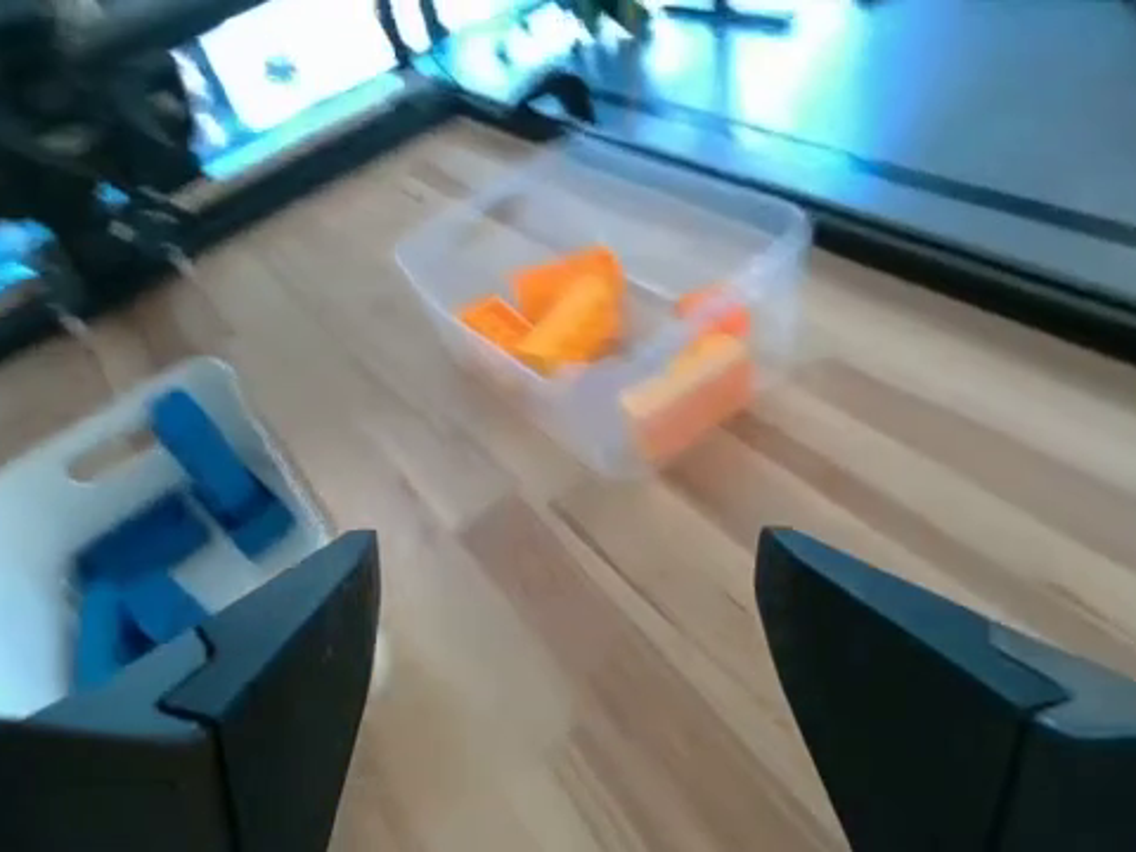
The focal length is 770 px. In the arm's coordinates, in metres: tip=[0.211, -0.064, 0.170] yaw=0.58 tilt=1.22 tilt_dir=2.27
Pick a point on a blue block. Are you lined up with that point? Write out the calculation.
Blue block: pixel (155, 540)
Spot straight below the gripper: below the image
Offset right in the image ≈ -0.249 m
Offset up in the image ≈ 0.187 m
Image right, in the arm's axes = (cos(yaw), sin(yaw)) = (cos(0.58), sin(0.58)) = (0.836, 0.548)
Image up, in the arm's axes = (-sin(yaw), cos(yaw)) = (-0.548, 0.836)
Move = offset right × image right + offset up × image up = -0.249 × (0.836, 0.548) + 0.187 × (-0.548, 0.836) = (-0.311, 0.020) m
New position = tip + move = (0.211, -0.064) + (-0.311, 0.020) = (-0.100, -0.044) m
Length of the move = √((-0.311)² + 0.020²) = 0.312 m
Lined up (within 0.02 m)? 0.312 ≥ 0.02, so no
